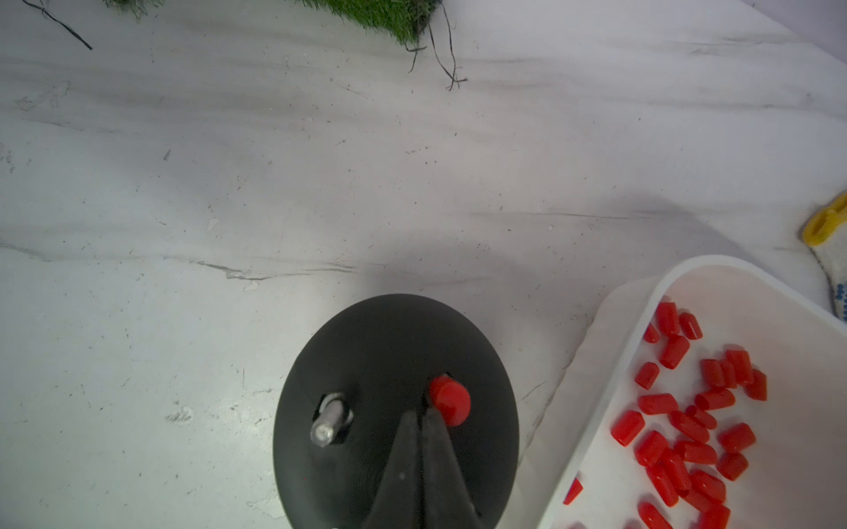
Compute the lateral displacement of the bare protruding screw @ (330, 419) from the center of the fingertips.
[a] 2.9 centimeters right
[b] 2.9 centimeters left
b
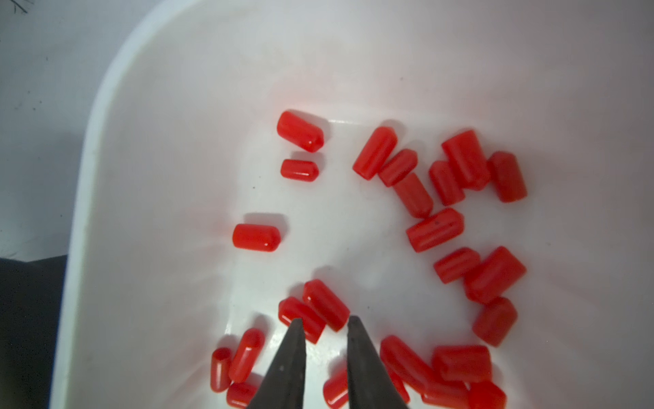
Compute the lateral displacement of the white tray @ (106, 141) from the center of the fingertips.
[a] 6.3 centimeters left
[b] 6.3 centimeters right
a
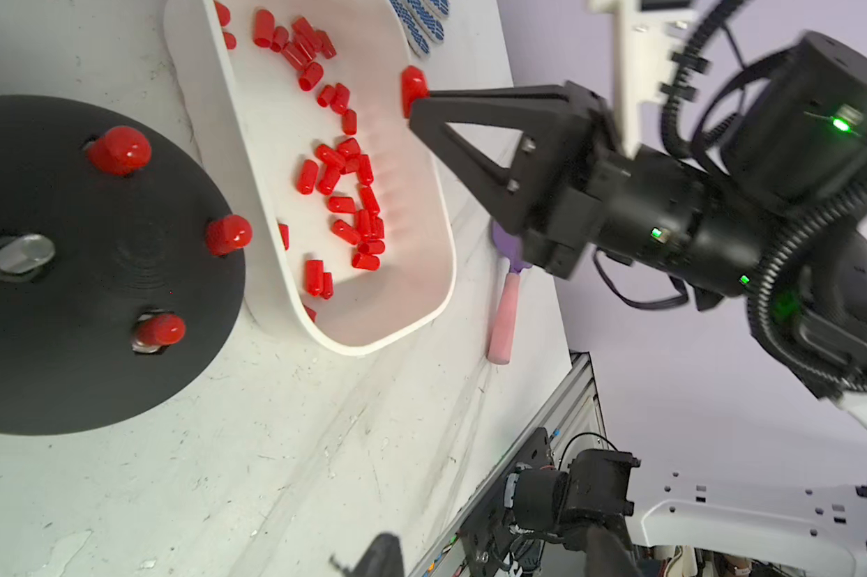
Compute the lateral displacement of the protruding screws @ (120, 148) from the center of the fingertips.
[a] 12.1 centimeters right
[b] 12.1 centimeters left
b
